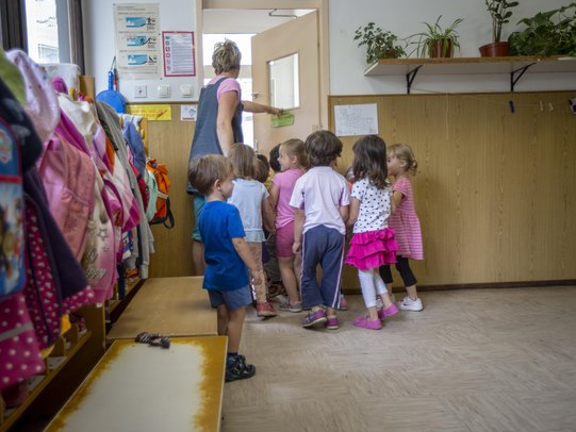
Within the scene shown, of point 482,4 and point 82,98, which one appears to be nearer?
point 82,98

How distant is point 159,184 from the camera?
114 inches

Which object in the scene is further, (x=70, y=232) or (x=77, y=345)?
(x=77, y=345)

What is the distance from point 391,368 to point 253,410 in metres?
0.73

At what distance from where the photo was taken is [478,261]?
3.98 m

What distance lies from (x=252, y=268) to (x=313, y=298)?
91 centimetres

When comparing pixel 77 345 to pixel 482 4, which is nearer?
pixel 77 345

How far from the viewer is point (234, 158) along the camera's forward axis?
2.89 m

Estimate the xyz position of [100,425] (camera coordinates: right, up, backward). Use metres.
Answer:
(-0.44, -0.49, -1.18)

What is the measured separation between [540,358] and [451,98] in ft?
6.84

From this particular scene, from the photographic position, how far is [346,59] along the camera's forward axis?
12.5ft

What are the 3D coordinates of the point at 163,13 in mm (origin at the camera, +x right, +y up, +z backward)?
(-880, 1430, -3599)

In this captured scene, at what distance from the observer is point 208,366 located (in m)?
1.50

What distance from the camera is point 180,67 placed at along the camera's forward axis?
3.63 m

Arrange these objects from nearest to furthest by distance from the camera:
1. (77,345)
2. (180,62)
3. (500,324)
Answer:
(77,345)
(500,324)
(180,62)

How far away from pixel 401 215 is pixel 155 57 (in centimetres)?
204

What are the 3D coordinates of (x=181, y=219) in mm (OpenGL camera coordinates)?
(-779, -27, -3718)

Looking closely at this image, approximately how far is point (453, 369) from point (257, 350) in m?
0.94

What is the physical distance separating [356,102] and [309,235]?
132cm

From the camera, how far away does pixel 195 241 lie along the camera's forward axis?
3.52 metres

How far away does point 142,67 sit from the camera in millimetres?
3597

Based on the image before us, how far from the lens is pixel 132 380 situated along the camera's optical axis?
55.9 inches

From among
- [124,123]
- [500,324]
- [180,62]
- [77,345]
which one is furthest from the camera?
[180,62]
